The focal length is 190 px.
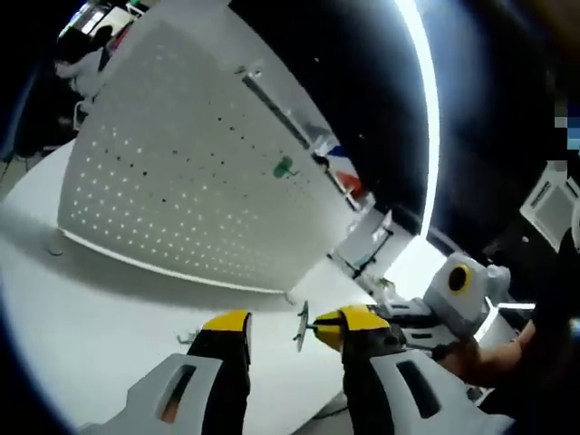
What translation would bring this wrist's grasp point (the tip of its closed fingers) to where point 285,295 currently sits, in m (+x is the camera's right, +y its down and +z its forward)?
(-0.024, 0.212, 0.524)

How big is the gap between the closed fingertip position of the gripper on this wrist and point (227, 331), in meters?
0.054

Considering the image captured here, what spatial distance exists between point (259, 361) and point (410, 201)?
460.4 cm

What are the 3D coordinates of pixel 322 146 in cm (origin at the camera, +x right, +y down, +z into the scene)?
(46.5, -121.5, 292.1)

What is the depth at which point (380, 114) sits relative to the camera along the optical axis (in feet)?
7.799

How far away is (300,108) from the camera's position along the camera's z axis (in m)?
2.846

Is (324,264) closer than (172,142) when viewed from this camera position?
No

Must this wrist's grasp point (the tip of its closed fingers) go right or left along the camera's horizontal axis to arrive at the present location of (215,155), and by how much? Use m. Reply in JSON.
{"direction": "left", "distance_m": 0.119}

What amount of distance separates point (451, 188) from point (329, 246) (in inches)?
123.46

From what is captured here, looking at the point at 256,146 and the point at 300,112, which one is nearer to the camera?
the point at 256,146

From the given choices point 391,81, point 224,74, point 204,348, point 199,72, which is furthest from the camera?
point 391,81

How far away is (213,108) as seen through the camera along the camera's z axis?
0.739 feet

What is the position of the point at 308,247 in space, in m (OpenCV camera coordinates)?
(0.045, 0.077, 0.567)

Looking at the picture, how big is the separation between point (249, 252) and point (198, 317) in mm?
193

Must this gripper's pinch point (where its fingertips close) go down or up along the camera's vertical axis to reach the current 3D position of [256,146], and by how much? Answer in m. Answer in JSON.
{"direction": "up", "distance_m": 0.177}

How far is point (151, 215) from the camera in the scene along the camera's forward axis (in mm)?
255

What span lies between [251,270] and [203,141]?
0.338 meters

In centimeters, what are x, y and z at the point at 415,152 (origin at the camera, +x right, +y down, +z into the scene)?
(201.1, -113.7, 256.3)

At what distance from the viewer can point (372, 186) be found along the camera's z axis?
440.4 centimetres

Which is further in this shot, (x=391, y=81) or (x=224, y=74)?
(x=391, y=81)

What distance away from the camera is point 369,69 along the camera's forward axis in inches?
67.23

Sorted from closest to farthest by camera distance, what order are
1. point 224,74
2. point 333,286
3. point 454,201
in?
point 224,74 → point 333,286 → point 454,201

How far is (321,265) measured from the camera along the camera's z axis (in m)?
1.530

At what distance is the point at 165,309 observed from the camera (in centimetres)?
25.6

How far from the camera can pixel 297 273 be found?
2.042 feet

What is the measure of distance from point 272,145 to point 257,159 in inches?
1.38

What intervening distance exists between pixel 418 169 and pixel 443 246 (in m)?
2.758
